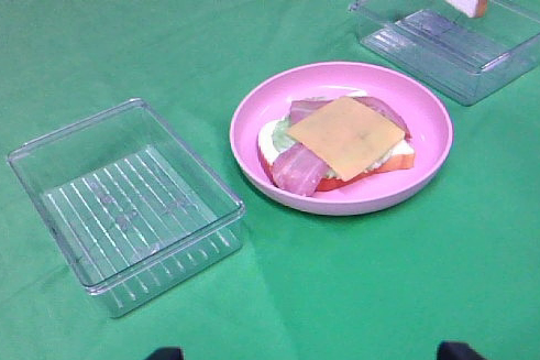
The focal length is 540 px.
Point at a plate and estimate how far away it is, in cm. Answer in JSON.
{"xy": [320, 79], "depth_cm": 58.4}
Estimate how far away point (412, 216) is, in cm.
48.0
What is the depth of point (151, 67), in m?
0.65
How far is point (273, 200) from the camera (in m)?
0.50
